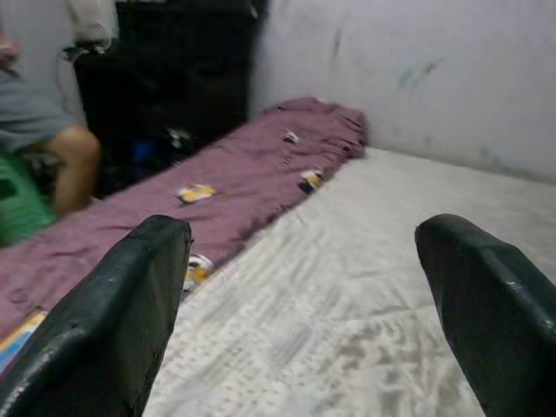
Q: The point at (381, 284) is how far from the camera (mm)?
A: 655
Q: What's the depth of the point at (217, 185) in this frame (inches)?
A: 37.2
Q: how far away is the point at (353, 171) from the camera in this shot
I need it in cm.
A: 110.3
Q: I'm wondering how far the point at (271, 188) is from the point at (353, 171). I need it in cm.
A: 31.5
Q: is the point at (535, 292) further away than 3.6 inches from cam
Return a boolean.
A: False
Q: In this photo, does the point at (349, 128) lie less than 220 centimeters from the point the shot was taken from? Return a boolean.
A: True
